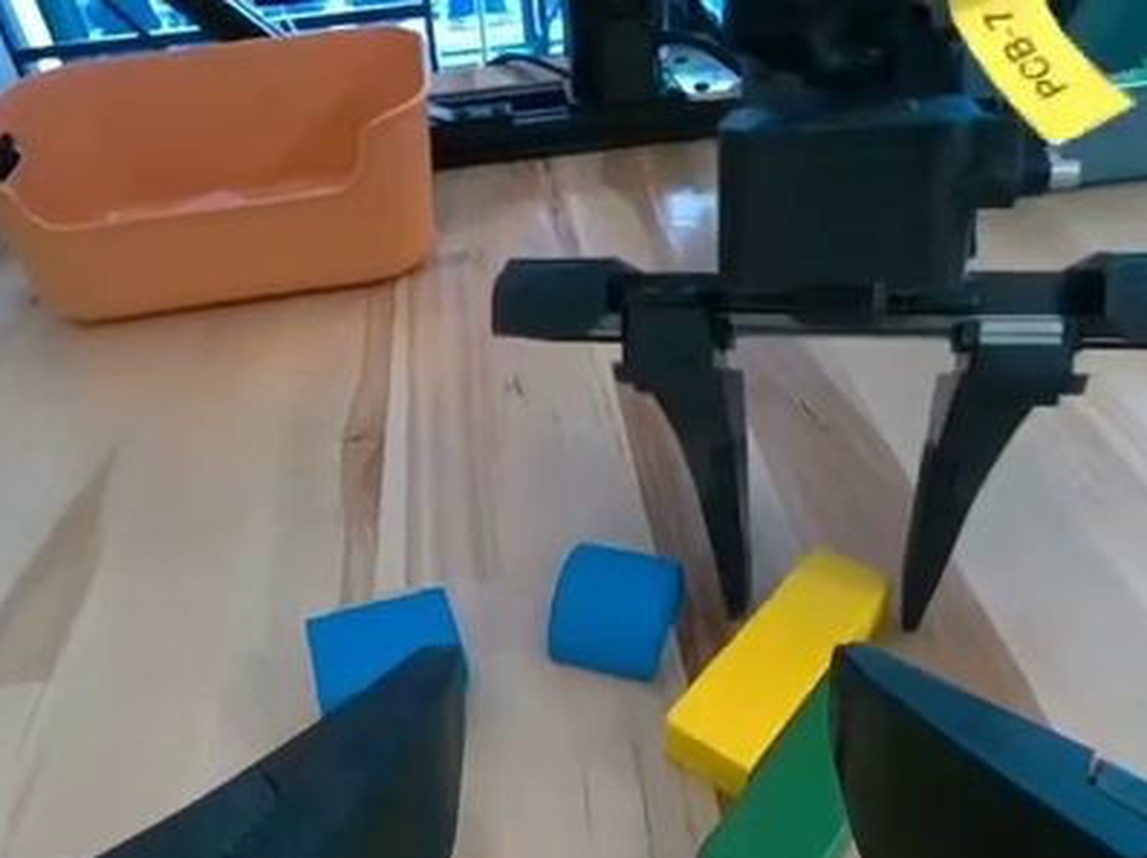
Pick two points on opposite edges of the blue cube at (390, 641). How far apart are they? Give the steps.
True size: about 3.8 cm
Edge pixels: (313, 668), (456, 620)
Apparent size = sqrt((456 - 313)^2 + (668 - 620)^2) = 151 px
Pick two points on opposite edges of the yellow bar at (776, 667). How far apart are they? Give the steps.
True size: about 2.3 cm
Edge pixels: (737, 634), (808, 693)
Apparent size = sqrt((808 - 737)^2 + (693 - 634)^2) = 92 px
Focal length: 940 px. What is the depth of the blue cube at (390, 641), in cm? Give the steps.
Distance from the camera = focal length * true size / apparent size = 940 * 3.8 / 151 = 23.7 cm
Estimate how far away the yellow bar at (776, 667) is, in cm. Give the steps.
Distance from the camera = focal length * true size / apparent size = 940 * 2.3 / 92 = 23.5 cm
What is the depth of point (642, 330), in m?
0.24
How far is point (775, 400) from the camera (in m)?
0.35
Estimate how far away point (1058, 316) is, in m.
0.22
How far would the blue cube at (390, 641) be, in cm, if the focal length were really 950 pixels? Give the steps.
Distance from the camera = focal length * true size / apparent size = 950 * 3.8 / 151 = 23.9 cm
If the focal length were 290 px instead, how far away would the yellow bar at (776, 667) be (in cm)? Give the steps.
Distance from the camera = focal length * true size / apparent size = 290 * 2.3 / 92 = 7.2 cm
